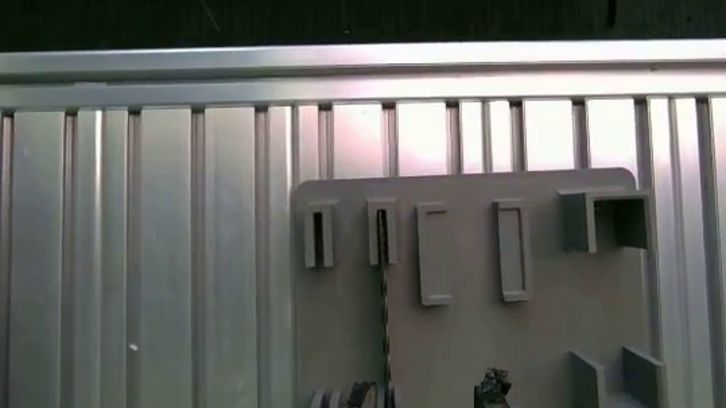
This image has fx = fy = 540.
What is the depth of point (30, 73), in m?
0.33
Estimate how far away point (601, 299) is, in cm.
32.0
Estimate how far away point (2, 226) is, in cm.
32.3
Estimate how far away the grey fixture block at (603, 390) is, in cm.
29.4
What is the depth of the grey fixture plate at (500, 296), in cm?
32.5
